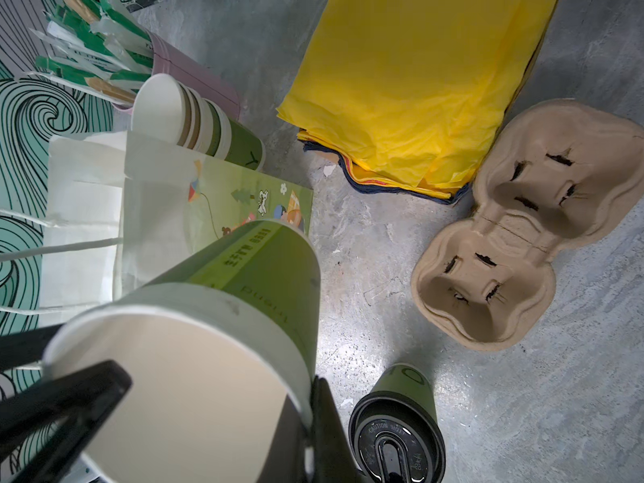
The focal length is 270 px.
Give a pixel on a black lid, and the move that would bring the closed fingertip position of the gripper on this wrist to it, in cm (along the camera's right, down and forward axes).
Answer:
(396, 430), offset (7.2, 11.0, 15.7)

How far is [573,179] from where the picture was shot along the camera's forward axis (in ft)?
0.89

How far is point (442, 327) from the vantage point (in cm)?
28.2

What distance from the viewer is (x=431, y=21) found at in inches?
12.16

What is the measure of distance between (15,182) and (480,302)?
2.696 feet

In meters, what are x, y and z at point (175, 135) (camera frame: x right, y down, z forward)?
(-0.156, -0.105, 0.277)

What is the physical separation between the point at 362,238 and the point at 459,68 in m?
0.21

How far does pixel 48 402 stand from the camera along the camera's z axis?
7.1 centimetres

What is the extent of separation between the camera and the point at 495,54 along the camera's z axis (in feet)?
0.93

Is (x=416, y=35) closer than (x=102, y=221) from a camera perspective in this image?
No

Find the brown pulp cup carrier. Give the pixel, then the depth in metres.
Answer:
(529, 234), 0.252 metres

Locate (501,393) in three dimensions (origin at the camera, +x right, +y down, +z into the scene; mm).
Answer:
(204, 163, 329)

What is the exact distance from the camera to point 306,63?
0.34 metres

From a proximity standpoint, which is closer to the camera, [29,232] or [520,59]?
[520,59]

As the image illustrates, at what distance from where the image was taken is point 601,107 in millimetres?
294

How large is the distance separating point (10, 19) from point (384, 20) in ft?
2.24

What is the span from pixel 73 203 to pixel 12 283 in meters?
0.53

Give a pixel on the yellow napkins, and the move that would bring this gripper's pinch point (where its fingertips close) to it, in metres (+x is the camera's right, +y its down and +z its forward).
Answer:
[411, 84], offset (0.108, -0.217, 0.222)

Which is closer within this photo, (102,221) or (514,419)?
(102,221)

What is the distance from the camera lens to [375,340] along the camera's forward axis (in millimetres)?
379
